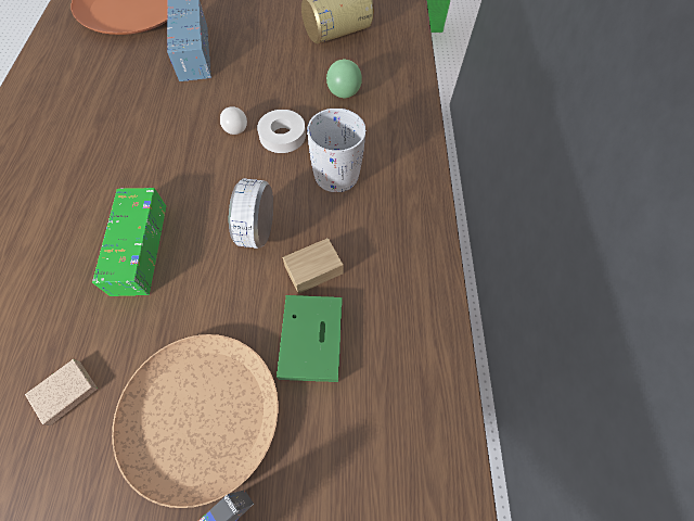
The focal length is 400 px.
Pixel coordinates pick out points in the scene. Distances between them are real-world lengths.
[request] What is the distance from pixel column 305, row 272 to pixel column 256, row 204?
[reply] 3.9 in
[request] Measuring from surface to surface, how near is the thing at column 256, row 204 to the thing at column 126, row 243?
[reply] 4.2 in
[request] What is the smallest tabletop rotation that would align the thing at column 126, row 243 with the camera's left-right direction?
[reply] 87 deg
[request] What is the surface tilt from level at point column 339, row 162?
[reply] 89 deg
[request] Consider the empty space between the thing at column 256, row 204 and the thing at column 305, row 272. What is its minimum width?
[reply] 1.2 in
